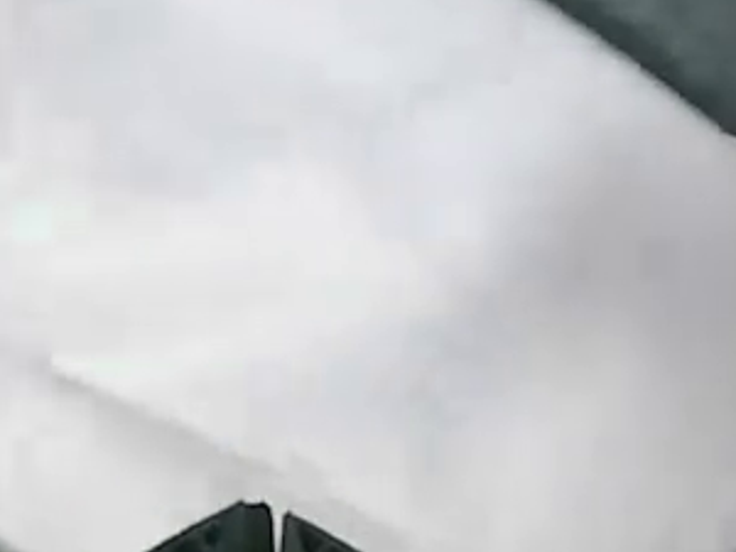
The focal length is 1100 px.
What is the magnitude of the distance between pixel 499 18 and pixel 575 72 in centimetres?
1.6

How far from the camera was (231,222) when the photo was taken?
19.7cm

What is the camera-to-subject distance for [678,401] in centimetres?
21.1

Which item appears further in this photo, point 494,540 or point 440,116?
point 494,540

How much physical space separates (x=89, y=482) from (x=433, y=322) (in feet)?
0.24

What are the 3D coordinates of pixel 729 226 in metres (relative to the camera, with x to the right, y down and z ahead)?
(0.065, -0.009, 0.201)

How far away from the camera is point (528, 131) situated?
0.20m

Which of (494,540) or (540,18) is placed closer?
(540,18)

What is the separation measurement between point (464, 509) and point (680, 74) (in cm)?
9.0

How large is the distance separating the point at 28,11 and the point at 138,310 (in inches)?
2.13

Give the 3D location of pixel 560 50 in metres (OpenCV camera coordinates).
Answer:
(0.033, -0.038, 0.191)

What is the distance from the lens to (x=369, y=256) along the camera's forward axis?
0.656ft

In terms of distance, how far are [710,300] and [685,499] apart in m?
0.04

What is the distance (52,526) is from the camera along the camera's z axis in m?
0.21

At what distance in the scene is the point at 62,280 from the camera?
0.653 feet

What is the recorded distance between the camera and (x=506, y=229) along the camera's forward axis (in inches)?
7.86

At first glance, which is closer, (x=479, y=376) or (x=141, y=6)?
(x=141, y=6)

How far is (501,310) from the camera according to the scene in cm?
20.4

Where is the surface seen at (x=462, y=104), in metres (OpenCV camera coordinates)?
(0.016, -0.029, 0.193)

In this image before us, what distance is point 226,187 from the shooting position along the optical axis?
195 millimetres
